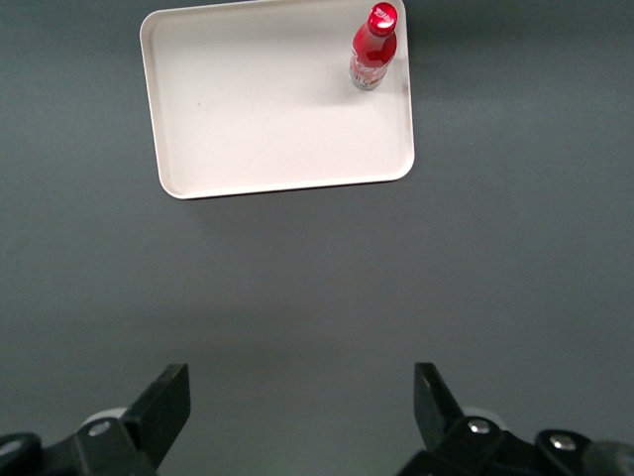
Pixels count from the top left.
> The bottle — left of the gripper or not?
no
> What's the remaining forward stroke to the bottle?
around 27.4 cm
